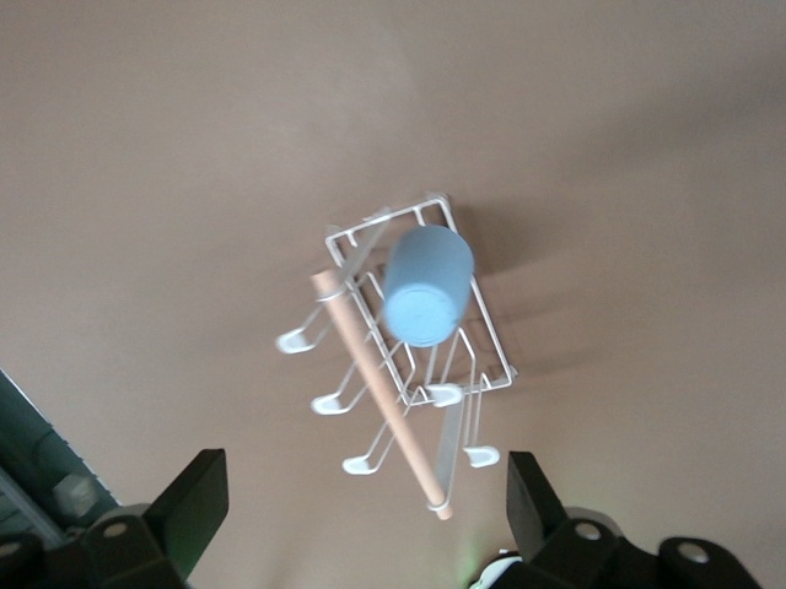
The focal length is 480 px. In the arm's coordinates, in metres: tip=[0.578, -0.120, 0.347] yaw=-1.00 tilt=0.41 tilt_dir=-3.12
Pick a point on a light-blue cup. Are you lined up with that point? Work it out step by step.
Light-blue cup: pixel (426, 288)
Spot straight below the gripper: (443, 267)
Offset right in the picture ≈ -0.009 m
Offset up in the picture ≈ -0.008 m
Picture right, in the arm's axes = (cos(yaw), sin(yaw)) = (cos(-1.00), sin(-1.00)) = (0.540, -0.841)
Picture up, in the arm's axes = (-sin(yaw), cos(yaw)) = (0.841, 0.540)
Move = offset right · picture right + offset up · picture up = -0.009 · (0.540, -0.841) + (-0.008) · (0.841, 0.540) = (-0.012, 0.003) m
Target = tip + move = (0.578, -0.120) + (-0.012, 0.003) = (0.566, -0.117) m
Length of the move = √((-0.012)² + 0.003²) = 0.012 m
Lined up (within 0.02 m)? 0.012 < 0.02, so yes
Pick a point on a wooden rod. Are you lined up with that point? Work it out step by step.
Wooden rod: pixel (375, 368)
Spot straight below the gripper: (443, 267)
Offset right in the picture ≈ -0.046 m
Offset up in the picture ≈ -0.072 m
Picture right, in the arm's axes = (cos(yaw), sin(yaw)) = (cos(-1.00), sin(-1.00)) = (0.540, -0.841)
Picture up, in the arm's axes = (-sin(yaw), cos(yaw)) = (0.841, 0.540)
Move = offset right · picture right + offset up · picture up = -0.046 · (0.540, -0.841) + (-0.072) · (0.841, 0.540) = (-0.085, 0.000) m
Target = tip + move = (0.578, -0.120) + (-0.085, 0.000) = (0.493, -0.120) m
Length of the move = √((-0.085)² + 0.000²) = 0.085 m
Lined up (within 0.02 m)? 0.085 ≥ 0.02, so no
